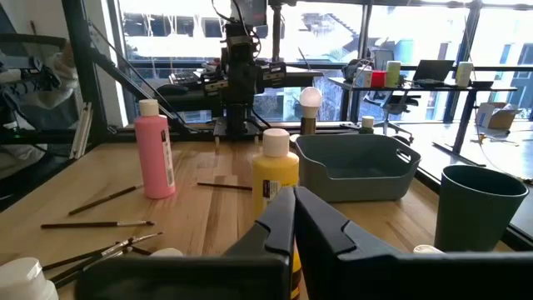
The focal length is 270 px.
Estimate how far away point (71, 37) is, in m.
0.616
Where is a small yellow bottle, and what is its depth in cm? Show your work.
Pixel: (275, 163)
Edges: (252, 173), (297, 173)
Size in pixels = 297 − 252 = 45 px
Real size ≈ 4.6 cm
Distance from the camera = focal length × real size / size in pixels = 270 × 4.6 / 45 = 27.6 cm
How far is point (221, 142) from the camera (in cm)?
73.0
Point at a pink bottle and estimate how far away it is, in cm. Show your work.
Pixel: (151, 123)
Edges: (148, 99), (160, 197)
Size in pixels = √((160 − 148)² + (197 − 99)²) = 99 px
Real size ≈ 16.4 cm
Distance from the camera = focal length × real size / size in pixels = 270 × 16.4 / 99 = 44.7 cm
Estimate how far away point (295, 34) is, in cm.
339.2
